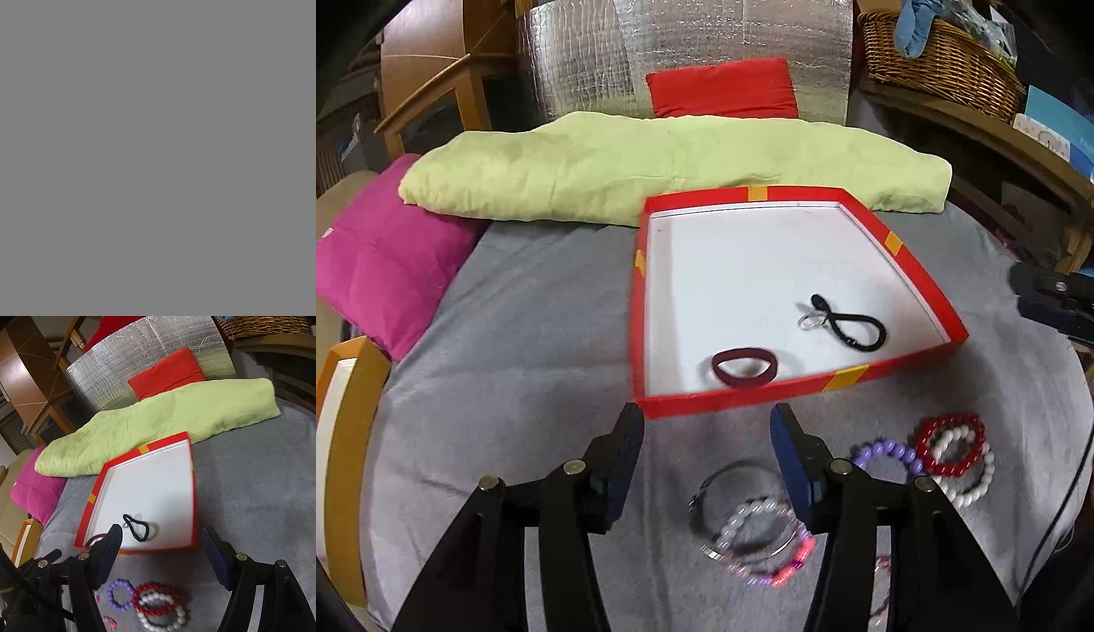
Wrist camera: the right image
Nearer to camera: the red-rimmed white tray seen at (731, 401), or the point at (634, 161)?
the red-rimmed white tray seen at (731, 401)
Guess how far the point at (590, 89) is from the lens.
0.618 m
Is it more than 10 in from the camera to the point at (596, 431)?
no
